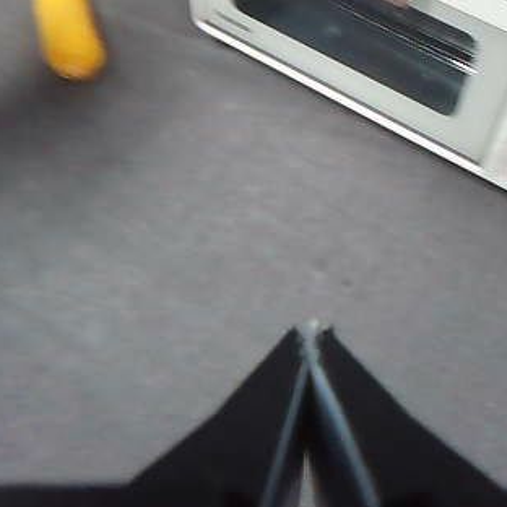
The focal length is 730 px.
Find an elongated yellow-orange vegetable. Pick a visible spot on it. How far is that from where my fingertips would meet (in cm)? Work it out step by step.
Where the fingertips would meet: pixel (315, 345), depth ~ 13.4 cm
Elongated yellow-orange vegetable: pixel (69, 36), depth ~ 65.4 cm
Forward = object depth - fingertip depth = 65.4 - 13.4 = 52.0 cm
Right of the fingertips ~ -21.9 cm
Down from the fingertips ~ -17.5 cm
Distance = sqrt(forward**2 + right**2 + down**2) = sqrt(52.0**2 + (-21.9)**2 + (-17.5)**2) = 59.1 cm
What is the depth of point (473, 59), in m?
0.52
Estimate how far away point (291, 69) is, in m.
0.66
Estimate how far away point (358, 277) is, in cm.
57.6
